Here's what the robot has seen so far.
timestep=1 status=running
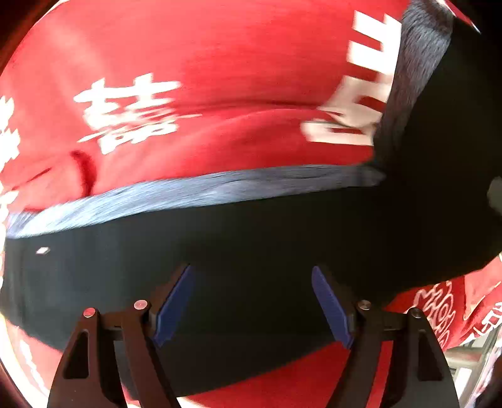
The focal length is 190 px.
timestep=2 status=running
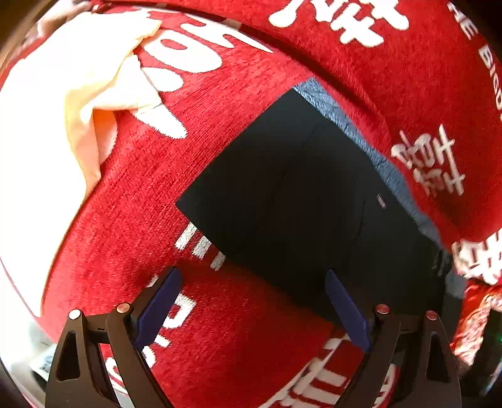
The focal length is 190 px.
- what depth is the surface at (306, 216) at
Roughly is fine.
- Around 14 centimeters
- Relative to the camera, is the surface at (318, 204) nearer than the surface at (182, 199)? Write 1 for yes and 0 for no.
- 0
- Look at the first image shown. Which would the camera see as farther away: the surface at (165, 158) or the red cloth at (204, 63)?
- The surface at (165, 158)
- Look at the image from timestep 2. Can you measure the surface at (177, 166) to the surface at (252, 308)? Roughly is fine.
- Around 11 centimeters
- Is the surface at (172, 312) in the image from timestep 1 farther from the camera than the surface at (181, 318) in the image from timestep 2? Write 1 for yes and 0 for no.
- 0
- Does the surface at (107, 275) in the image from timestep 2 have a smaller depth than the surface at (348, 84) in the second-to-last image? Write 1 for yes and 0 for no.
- 1
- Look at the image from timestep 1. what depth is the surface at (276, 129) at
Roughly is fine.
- Around 26 centimeters
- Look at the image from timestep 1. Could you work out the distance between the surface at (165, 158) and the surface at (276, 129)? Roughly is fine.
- Around 16 centimeters
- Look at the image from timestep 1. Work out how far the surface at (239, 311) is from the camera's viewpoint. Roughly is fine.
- Around 16 centimeters
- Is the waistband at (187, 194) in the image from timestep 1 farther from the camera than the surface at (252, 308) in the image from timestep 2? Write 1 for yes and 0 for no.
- 1
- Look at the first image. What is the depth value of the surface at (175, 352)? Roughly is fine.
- Around 14 centimeters
